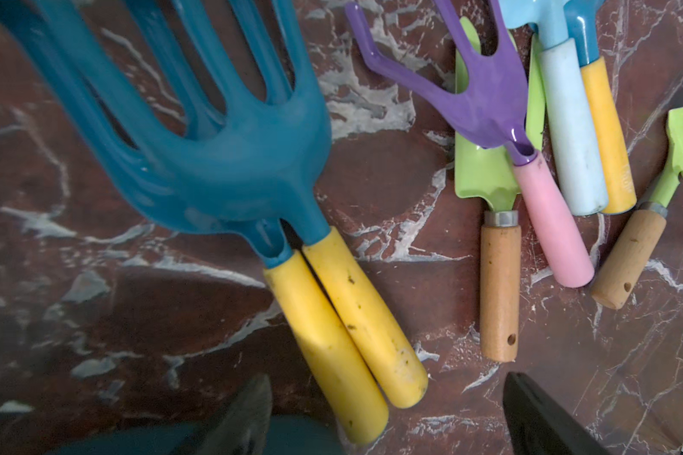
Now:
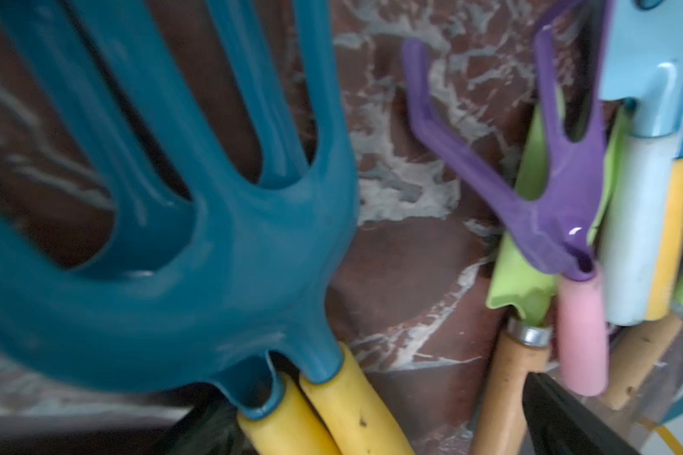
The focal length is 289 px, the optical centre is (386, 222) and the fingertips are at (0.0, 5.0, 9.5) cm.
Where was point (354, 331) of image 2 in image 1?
[357, 222]
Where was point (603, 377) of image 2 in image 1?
[585, 262]
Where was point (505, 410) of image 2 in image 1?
[495, 288]
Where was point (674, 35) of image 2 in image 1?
out of view
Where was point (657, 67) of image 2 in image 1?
out of view
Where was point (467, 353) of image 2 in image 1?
[457, 251]
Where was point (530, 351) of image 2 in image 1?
[501, 230]
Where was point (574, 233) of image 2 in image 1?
[513, 130]
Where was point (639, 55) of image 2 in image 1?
out of view
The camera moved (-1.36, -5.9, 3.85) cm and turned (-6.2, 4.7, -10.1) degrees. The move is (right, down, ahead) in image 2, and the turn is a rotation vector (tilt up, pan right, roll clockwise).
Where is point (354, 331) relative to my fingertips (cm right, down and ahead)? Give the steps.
Same point in image 1: (357, 222)
Lens distortion: small
Without the rotation = (357, 222) rotated by (6.2, -4.7, 10.1) degrees = (336, 183)
Disparity in y = 183 - 331 = -148 px
Pixels from centre = 183 - 222 = -39 px
Depth = (focal length * move down - pixels from centre * move ahead) / disparity = (289 * (-5.9) - (-39) * 3.85) / (-148) = (-1705.1 - (-150.15)) / (-148) = -1554.95 / (-148) = 10.5 cm
Right of the camera: about -1.1 cm
Down from the camera: about 3.7 cm
Offset = (right, down, depth) - fingertips = (-1.1, 3.7, 10.5) - (0.0, 5.0, 9.5) = (-1.1, -1.3, 1.0) cm
Between the fingers? maybe
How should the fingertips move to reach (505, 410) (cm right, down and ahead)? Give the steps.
Same point in image 1: (495, 288)
Lens distortion: small
Without the rotation = (495, 288) rotated by (6.2, -4.7, 10.1) degrees = (457, 270)
Disparity in y = 270 - 410 = -140 px
Pixels from centre = 270 - 222 = 48 px
Depth = (focal length * move down - pixels from centre * move ahead) / disparity = (289 * (-5.9) - 48 * 3.85) / (-140) = (-1705.1 - 184.8) / (-140) = -1889.9 / (-140) = 13.5 cm
Right of the camera: about 5.6 cm
Down from the camera: about 8.2 cm
Offset = (right, down, depth) - fingertips = (5.6, 8.2, 13.5) - (0.0, 5.0, 9.5) = (5.6, 3.2, 4.0) cm
Between the fingers? no
